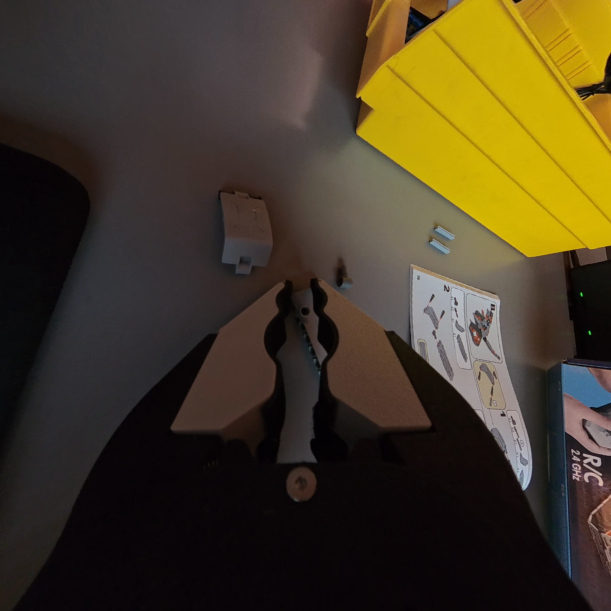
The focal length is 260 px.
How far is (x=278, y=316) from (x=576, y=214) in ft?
0.94

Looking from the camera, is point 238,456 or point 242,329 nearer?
point 238,456

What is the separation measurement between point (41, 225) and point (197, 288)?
0.06 meters

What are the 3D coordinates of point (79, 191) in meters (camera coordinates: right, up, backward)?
(-0.094, 0.047, -0.106)

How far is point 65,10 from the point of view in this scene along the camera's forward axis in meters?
0.12

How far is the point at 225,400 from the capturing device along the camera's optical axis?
71 millimetres

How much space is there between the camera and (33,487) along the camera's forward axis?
0.09 m

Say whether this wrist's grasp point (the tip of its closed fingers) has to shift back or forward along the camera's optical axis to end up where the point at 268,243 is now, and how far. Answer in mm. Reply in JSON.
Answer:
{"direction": "back", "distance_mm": 20}

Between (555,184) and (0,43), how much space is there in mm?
338

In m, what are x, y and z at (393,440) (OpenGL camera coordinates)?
(0.021, -0.032, -0.062)

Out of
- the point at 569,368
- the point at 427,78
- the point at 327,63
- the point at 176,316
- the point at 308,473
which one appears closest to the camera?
the point at 308,473

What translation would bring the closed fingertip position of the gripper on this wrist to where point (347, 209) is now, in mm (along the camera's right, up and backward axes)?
(32, 57, -35)

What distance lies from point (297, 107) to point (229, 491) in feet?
0.72

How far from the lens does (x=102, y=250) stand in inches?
4.55

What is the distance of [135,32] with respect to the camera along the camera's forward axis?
0.447 feet

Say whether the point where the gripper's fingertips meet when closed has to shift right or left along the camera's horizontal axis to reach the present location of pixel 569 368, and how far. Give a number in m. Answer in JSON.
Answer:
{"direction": "right", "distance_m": 0.250}

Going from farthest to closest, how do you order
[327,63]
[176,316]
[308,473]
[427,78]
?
[327,63] → [427,78] → [176,316] → [308,473]

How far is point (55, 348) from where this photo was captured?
0.339ft

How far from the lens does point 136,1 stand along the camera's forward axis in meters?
0.14

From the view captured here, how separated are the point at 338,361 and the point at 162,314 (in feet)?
0.29

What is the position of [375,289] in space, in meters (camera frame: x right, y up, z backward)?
(0.052, 0.012, -0.189)

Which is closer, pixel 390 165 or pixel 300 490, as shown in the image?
pixel 300 490

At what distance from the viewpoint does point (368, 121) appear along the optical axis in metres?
0.19

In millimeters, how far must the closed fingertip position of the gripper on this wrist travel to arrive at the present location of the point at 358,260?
55

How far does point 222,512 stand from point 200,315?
98 mm

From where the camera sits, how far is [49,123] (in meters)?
0.11

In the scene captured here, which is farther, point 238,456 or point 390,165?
point 390,165
